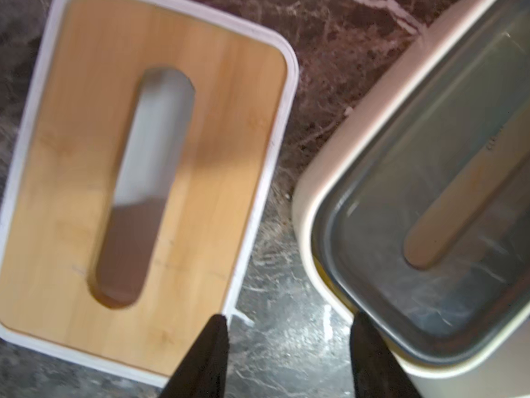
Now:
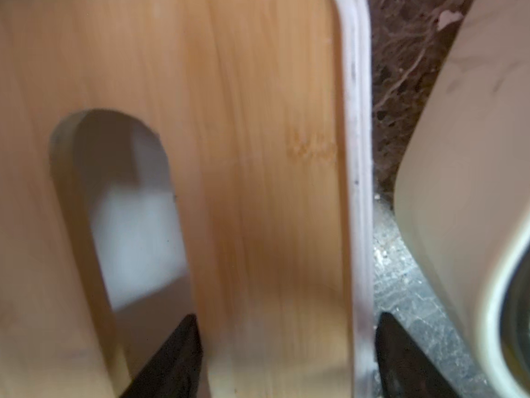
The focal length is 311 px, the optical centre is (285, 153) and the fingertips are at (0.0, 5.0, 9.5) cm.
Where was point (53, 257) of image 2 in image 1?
[111, 128]
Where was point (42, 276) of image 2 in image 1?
[99, 135]
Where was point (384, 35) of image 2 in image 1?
[317, 106]
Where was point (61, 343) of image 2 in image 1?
[86, 178]
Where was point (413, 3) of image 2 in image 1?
[335, 96]
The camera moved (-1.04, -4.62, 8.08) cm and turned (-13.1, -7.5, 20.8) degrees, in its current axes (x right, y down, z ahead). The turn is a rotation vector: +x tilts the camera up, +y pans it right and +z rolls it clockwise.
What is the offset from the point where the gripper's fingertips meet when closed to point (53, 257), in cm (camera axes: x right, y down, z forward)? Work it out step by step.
Same point in image 1: (111, 128)
Lens distortion: small
With the camera's turn undone = (111, 128) rotated by (13.1, 7.5, -20.8) degrees = (147, 114)
Shift in y = 114 - 257 = -143 px
Pixels from centre = 114 - 153 = -39 px
Depth = (focal length × move down - pixels from centre × move ahead) / shift = (311 × (-4.62) - (-39) × 8.08) / (-143) = (-1436.82 - (-315.12)) / (-143) = -1121.7 / (-143) = 7.8 cm
Right of the camera ≈ -5.9 cm
Down from the camera ≈ 2.4 cm
From the fingertips = (right, down, depth) - fingertips = (-5.9, 2.4, 7.8) - (0.0, 5.0, 9.5) = (-5.9, -2.6, -1.7) cm
Between the fingers? no
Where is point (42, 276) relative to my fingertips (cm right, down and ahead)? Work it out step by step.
Same point in image 1: (99, 135)
Lens distortion: small
With the camera's turn undone = (99, 135) rotated by (13.1, 7.5, -20.8) degrees = (141, 125)
Shift in y = 125 - 276 = -151 px
Pixels from centre = 125 - 153 = -28 px
Depth = (focal length × move down - pixels from centre × move ahead) / shift = (311 × (-4.62) - (-28) × 8.08) / (-151) = (-1436.82 - (-226.24)) / (-151) = -1210.58 / (-151) = 8.0 cm
Right of the camera ≈ -6.3 cm
Down from the camera ≈ 3.0 cm
From the fingertips = (right, down, depth) - fingertips = (-6.3, 3.0, 8.0) - (0.0, 5.0, 9.5) = (-6.3, -2.0, -1.5) cm
Between the fingers? no
